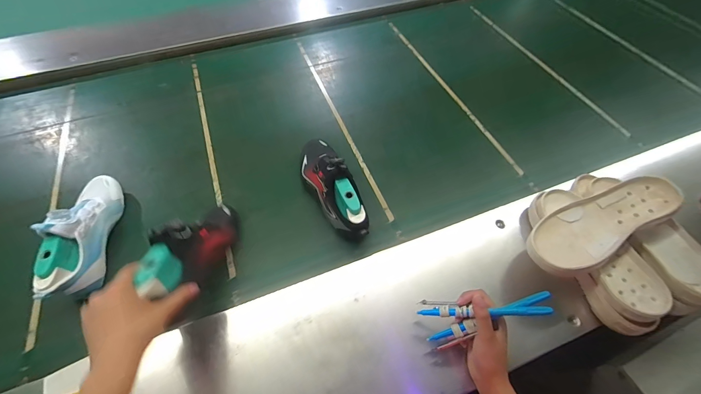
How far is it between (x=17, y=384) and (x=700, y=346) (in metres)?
1.068

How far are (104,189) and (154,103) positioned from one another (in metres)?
0.311

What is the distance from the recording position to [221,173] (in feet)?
2.209

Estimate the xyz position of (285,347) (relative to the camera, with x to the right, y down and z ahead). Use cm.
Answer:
(-9.5, 22.1, 45.6)

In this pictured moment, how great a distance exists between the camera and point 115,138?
0.746 m

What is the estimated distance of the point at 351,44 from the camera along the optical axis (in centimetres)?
94.6

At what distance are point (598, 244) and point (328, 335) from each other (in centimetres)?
43.0

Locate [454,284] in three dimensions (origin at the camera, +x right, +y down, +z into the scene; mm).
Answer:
(184, 154, 545)

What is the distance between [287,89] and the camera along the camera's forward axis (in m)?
0.815

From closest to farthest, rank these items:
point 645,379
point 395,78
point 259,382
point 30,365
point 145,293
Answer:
point 145,293
point 259,382
point 30,365
point 645,379
point 395,78

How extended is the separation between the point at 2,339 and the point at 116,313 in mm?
371

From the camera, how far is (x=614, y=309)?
444 millimetres

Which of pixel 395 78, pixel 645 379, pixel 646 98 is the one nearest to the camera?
pixel 645 379

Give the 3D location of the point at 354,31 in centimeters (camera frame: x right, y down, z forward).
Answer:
(1.4, -52.7, 98.3)

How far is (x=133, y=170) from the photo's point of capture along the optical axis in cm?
68.5

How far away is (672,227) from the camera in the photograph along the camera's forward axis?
0.487 meters

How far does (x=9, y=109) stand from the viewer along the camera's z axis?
31.80 inches

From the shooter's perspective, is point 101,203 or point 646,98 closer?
point 101,203

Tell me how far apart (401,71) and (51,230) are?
804mm

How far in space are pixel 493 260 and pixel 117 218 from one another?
2.335 ft

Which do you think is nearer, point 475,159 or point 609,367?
point 609,367

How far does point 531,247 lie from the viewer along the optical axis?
0.463 metres
